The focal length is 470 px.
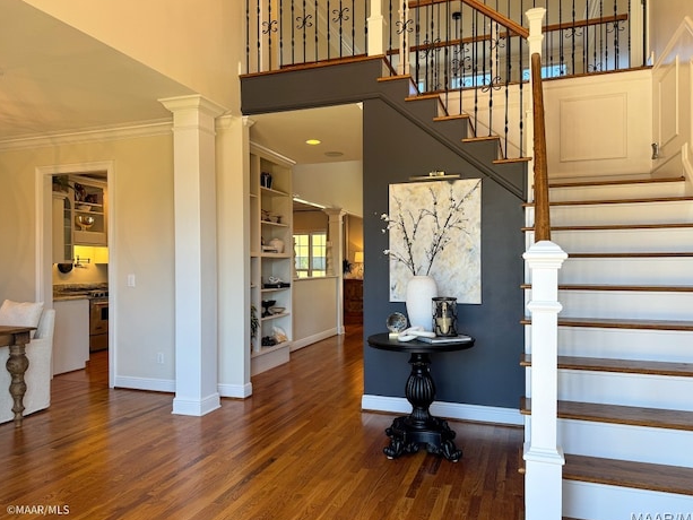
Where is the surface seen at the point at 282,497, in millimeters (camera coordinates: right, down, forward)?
(-340, 1258, 2466)

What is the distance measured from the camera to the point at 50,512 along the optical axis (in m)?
2.33

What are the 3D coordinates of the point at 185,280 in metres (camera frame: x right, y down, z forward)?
(-1.35, 0.18, 3.94)

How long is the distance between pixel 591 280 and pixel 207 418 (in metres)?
3.02

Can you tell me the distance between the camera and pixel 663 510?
6.21ft

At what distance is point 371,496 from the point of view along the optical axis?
2.46m

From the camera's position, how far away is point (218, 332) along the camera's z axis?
434 centimetres

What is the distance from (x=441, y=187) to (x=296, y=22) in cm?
393

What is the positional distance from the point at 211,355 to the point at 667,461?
3268mm

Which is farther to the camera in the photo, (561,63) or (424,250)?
(561,63)

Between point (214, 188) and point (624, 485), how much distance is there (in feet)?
11.7

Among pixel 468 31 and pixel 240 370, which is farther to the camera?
pixel 468 31

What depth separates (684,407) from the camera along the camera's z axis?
221 centimetres

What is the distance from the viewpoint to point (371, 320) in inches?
153

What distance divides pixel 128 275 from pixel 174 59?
2.23 m

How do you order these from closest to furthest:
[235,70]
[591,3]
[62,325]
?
[235,70]
[62,325]
[591,3]

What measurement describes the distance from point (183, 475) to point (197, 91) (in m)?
2.79

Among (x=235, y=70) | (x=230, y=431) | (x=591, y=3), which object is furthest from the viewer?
(x=591, y=3)

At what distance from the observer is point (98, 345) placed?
21.6ft

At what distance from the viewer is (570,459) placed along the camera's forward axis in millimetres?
2143

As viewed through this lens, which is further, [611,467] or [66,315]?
[66,315]

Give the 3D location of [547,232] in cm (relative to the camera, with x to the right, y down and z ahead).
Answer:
(89, -12, 205)

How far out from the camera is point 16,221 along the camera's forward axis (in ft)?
16.9
